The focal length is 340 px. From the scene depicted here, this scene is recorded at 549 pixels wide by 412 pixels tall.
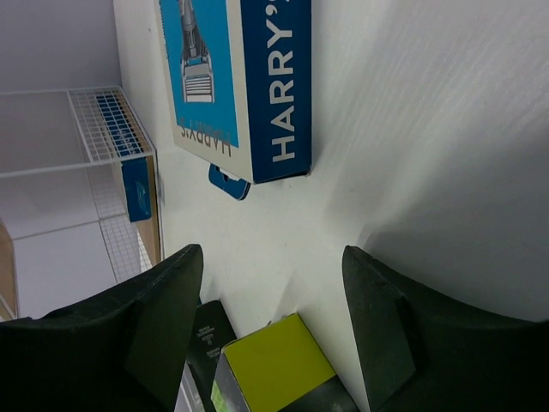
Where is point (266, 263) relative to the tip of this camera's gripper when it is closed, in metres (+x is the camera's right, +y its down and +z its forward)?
(-0.002, 0.023, 0.091)

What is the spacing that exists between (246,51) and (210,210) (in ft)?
0.670

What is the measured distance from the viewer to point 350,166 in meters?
0.144

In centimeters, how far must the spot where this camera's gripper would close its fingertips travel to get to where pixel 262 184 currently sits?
7.4

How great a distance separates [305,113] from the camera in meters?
0.155

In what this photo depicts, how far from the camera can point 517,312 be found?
0.098 metres

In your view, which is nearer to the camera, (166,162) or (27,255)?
(166,162)

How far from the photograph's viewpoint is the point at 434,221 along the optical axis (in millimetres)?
115

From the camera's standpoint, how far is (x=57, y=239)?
741 millimetres

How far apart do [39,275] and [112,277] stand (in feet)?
0.583

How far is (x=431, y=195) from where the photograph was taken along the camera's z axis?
11.4 centimetres

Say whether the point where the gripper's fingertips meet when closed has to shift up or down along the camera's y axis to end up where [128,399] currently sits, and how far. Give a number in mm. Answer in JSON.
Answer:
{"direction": "down", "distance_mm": 27}

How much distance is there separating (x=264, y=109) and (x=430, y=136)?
2.64 inches

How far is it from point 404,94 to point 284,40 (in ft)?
0.182

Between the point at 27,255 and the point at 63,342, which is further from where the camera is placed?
the point at 27,255

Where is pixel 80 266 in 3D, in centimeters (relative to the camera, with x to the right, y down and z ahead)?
(-48.2, 15.4, 83.9)

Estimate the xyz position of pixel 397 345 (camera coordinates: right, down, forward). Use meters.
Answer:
(0.030, 0.034, 0.081)

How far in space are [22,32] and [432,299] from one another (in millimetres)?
583

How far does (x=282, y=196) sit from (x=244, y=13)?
0.329 ft

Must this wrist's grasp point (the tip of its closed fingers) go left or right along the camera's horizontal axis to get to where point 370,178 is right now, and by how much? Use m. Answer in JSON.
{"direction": "right", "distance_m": 0.042}

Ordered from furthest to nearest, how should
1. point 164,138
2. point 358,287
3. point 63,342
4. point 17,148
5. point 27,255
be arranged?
point 27,255 → point 17,148 → point 164,138 → point 358,287 → point 63,342

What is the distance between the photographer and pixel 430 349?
64mm

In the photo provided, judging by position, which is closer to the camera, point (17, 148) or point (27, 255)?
point (17, 148)

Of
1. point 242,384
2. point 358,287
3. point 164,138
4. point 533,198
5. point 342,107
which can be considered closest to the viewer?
point 533,198

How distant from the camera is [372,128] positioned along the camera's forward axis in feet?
0.422

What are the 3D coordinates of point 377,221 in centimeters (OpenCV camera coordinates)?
(4.3, 0.7, 13.8)

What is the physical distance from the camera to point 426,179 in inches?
4.47
